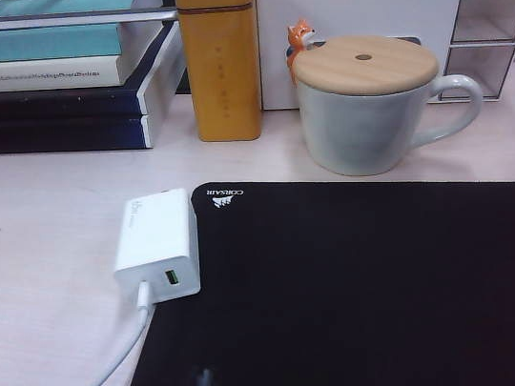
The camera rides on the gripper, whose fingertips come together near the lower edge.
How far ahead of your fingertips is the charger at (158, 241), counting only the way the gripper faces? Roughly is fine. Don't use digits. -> fourteen centimetres
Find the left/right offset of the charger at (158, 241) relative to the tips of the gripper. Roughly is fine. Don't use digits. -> four centimetres to the left
